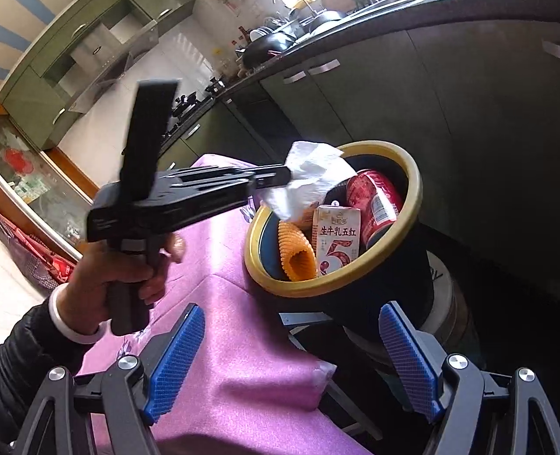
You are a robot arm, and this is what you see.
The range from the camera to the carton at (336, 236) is 30.8 cm.
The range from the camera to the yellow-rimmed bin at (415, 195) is 22.7 cm.
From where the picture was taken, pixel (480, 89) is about 30.1 cm away.
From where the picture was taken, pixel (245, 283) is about 29.4 cm away.
